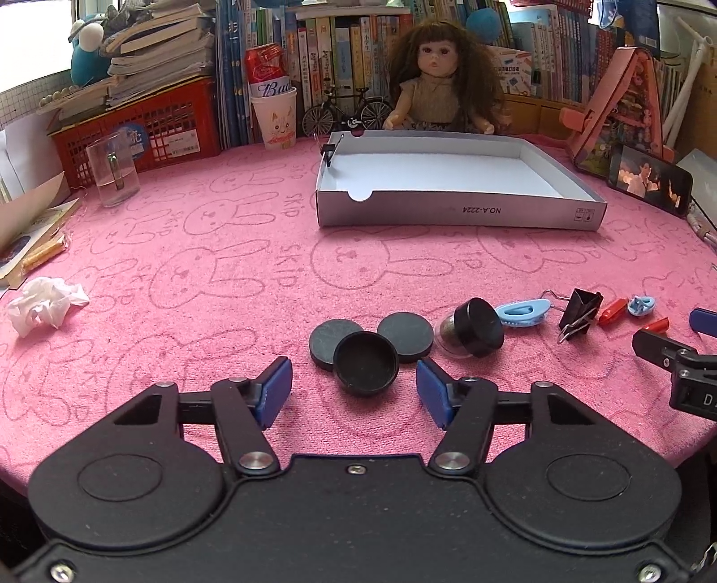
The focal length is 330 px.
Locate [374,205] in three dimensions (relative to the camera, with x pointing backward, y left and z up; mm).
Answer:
(-284, -15, 67)

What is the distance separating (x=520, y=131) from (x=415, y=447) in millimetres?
652

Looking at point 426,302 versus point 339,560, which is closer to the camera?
point 339,560

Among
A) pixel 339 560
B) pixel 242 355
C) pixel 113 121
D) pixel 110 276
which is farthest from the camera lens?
pixel 113 121

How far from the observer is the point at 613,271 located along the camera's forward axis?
0.792ft

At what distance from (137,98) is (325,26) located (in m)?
0.36

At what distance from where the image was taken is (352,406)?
16.3 cm

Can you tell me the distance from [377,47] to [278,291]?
1.720ft

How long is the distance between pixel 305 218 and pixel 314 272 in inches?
3.48

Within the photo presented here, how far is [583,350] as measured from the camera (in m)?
0.18

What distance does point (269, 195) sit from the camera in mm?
366

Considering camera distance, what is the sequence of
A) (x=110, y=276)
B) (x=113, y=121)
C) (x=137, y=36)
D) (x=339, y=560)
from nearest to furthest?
(x=339, y=560), (x=110, y=276), (x=137, y=36), (x=113, y=121)

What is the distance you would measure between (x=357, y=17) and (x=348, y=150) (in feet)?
0.95

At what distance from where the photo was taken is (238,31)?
0.42 m

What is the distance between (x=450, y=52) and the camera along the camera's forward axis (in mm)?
414

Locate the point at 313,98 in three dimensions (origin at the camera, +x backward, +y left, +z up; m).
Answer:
(-0.557, 0.080, 0.344)

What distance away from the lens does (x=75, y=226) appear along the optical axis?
36.2 centimetres

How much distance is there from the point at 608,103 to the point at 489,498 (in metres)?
0.58

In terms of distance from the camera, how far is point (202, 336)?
0.20m

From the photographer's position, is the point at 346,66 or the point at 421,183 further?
the point at 346,66

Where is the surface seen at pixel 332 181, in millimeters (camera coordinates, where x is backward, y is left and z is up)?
(-366, 27, 114)

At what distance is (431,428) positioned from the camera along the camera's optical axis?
151 mm

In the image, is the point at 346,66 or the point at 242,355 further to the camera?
the point at 346,66
